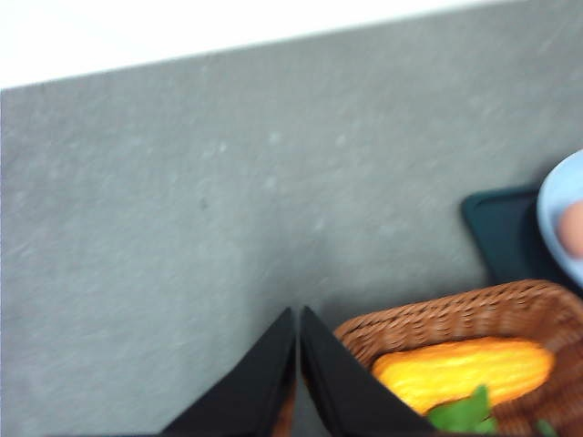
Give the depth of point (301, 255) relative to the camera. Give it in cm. approximately 42 cm
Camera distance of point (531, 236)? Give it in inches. approximately 16 in
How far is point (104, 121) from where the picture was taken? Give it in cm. approximately 57 cm
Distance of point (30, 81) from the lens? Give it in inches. approximately 24 in
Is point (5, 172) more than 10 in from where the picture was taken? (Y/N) Y
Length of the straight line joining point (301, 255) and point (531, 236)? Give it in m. approximately 0.23 m
